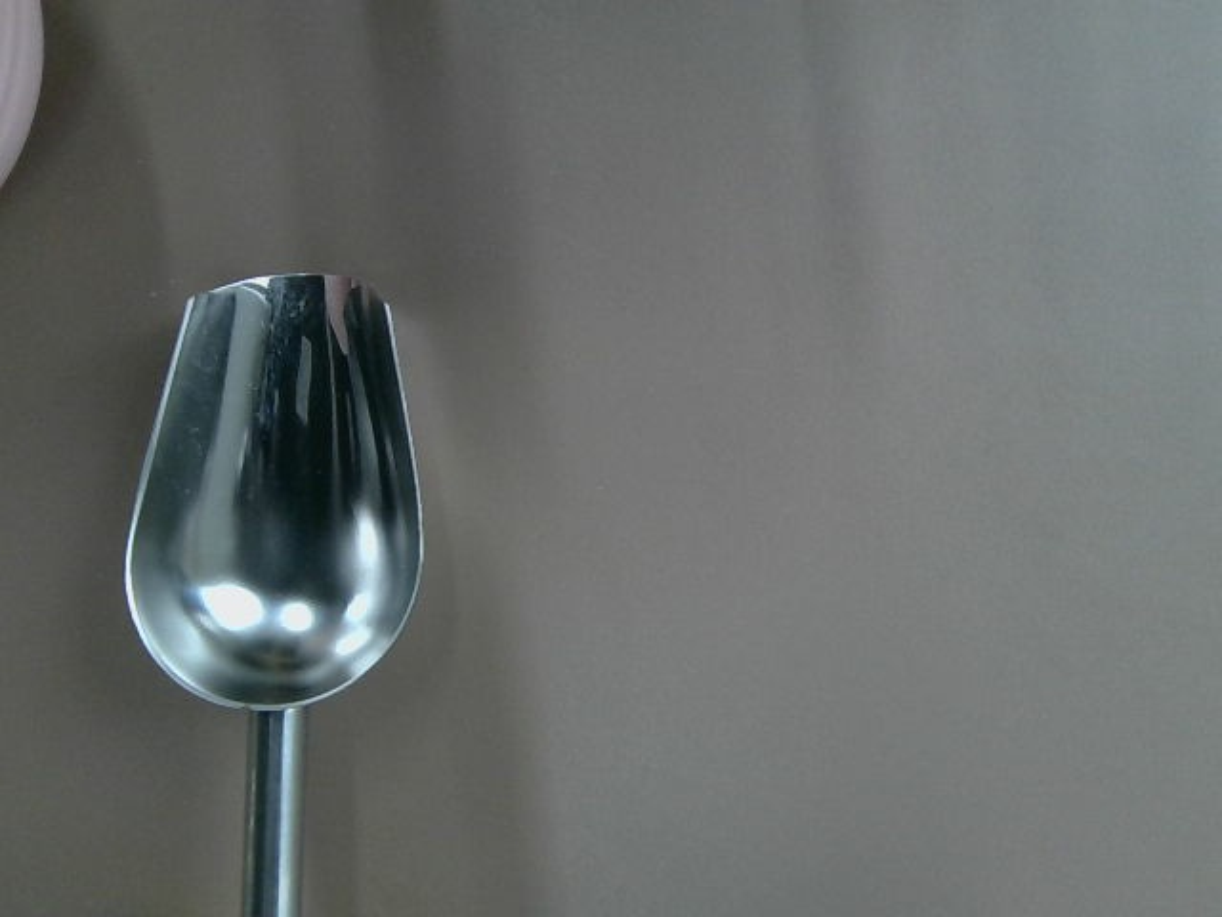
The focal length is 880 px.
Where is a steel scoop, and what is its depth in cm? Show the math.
Location: (273, 545)
Opposite edges: (126, 562), (405, 618)
Size in the image = √((405 - 126)² + (618 - 562)²) = 285 px
Physical size ≈ 9.5 cm
Distance from the camera = focal length × physical size / size in the image = 880 × 9.5 / 285 = 29.3 cm
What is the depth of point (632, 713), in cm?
34.1
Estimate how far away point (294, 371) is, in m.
0.308
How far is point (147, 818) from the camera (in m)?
0.343
